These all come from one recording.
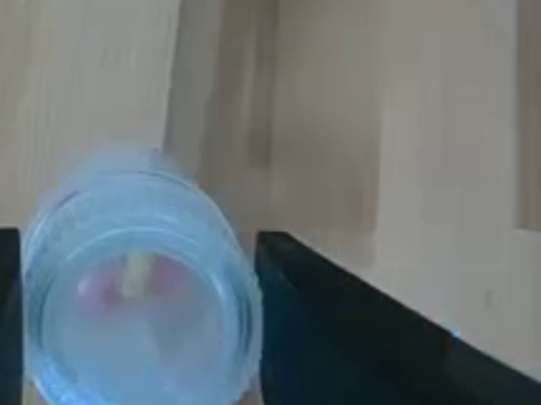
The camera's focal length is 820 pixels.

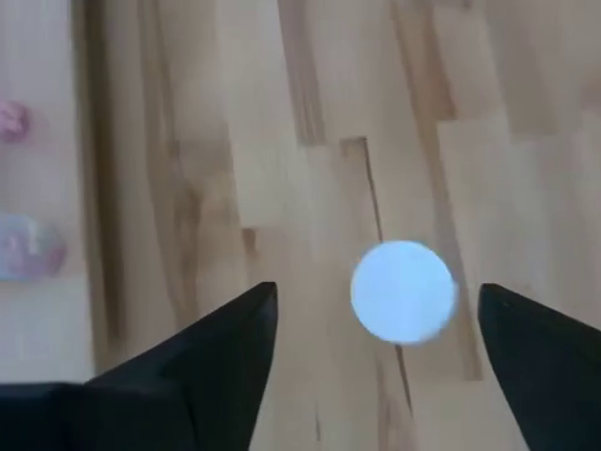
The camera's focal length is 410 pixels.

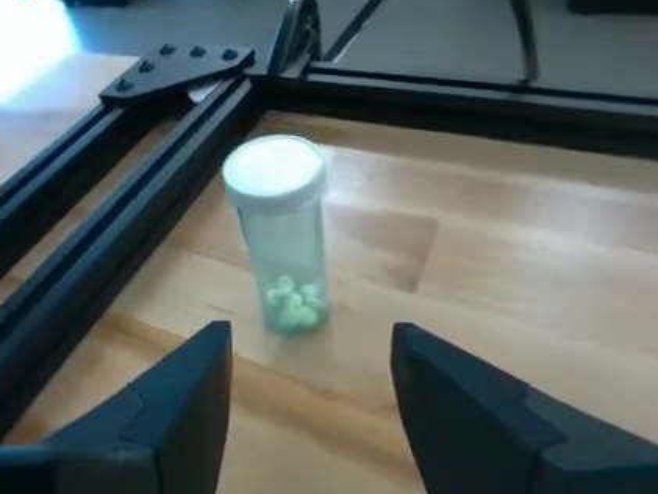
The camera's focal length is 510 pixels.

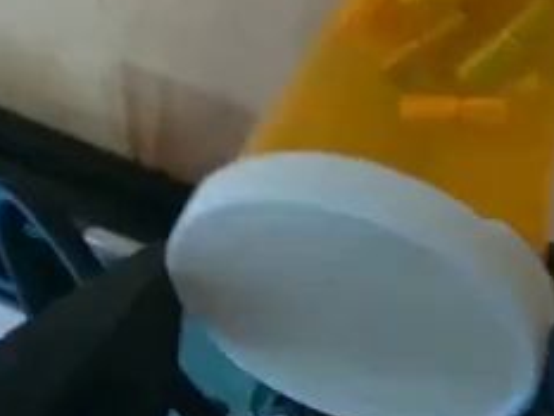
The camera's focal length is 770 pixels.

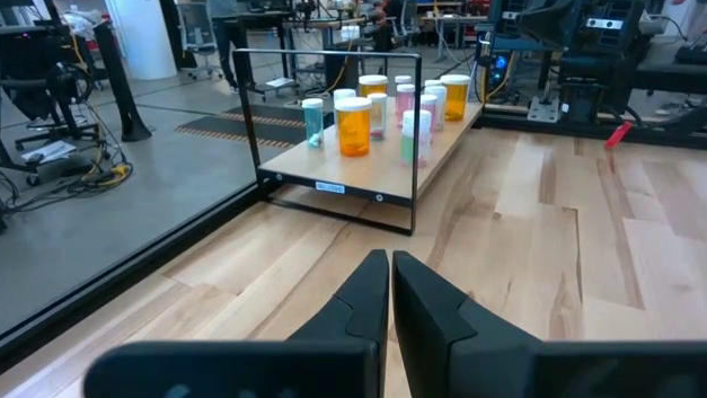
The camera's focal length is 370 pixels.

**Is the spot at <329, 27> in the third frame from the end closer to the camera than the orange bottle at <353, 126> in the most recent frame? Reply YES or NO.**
NO

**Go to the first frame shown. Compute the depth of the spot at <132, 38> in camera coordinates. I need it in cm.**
about 23.4 centimetres

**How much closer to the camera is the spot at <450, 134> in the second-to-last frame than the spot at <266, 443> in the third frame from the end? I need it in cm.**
5.9 centimetres

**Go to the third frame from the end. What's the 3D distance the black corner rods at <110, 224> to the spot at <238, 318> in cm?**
about 6.7 centimetres

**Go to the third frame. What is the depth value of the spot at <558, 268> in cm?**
about 19.0 centimetres

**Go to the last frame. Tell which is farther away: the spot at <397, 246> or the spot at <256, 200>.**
the spot at <256, 200>

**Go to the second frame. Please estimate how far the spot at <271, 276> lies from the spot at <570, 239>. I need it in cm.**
about 18.1 centimetres

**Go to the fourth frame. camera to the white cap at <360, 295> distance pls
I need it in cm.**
about 8.7 centimetres

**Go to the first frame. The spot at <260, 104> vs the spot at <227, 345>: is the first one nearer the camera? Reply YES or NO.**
NO

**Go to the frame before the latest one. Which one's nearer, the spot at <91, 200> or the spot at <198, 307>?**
the spot at <198, 307>

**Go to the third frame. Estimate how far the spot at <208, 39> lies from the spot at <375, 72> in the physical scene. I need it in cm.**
about 236.5 centimetres

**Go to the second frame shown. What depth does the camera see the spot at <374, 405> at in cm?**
about 23.5 centimetres

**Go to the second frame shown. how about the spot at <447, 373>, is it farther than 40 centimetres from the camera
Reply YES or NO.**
NO

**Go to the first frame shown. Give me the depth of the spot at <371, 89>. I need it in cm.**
about 29.3 centimetres

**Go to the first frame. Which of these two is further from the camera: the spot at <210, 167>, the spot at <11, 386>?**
the spot at <210, 167>

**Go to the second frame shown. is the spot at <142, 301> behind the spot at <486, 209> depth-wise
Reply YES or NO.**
YES

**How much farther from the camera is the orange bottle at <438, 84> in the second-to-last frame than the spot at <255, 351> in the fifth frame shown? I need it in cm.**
6.1 centimetres

